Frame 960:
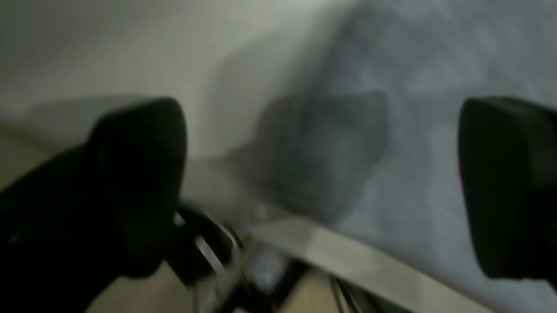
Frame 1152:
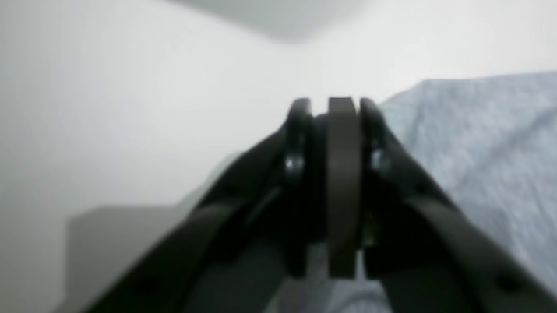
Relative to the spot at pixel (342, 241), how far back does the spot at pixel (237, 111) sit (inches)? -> About 4.4 inches.
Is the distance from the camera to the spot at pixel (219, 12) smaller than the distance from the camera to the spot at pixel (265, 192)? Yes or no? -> No.
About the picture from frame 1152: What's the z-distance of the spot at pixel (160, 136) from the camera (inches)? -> About 8.5 inches.
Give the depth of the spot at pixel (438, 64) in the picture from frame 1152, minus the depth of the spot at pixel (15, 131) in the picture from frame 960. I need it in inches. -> 2.5 inches.
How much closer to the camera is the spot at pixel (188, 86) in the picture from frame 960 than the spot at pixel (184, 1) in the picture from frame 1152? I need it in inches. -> 2.8 inches.
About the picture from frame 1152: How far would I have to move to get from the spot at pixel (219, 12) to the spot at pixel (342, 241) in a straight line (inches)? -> About 5.9 inches.
